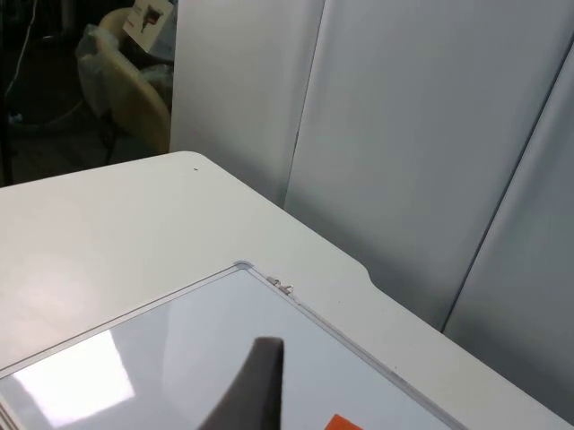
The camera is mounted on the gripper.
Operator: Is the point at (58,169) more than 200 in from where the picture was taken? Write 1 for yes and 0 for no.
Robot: 0
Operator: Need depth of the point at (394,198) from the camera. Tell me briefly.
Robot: Approximately 35.2 in.
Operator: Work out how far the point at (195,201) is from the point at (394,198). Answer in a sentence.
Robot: I get 14.0 in.
